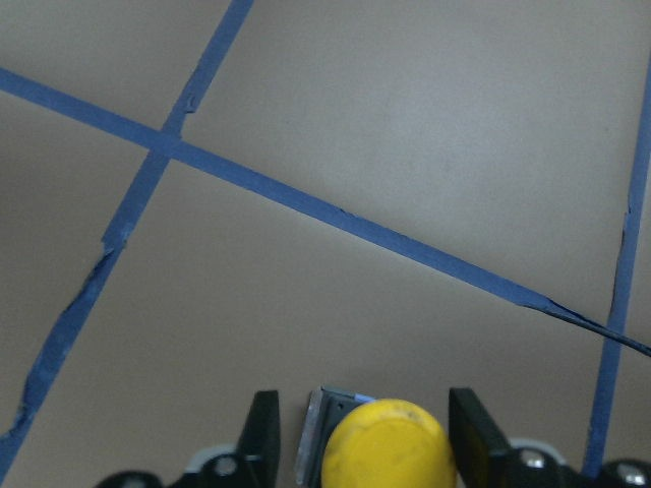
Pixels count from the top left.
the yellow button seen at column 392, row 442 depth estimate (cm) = 13
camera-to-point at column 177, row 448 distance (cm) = 19
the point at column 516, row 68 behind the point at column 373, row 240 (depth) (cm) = 4
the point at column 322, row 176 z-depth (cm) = 23
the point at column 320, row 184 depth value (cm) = 23
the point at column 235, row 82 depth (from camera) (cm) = 23
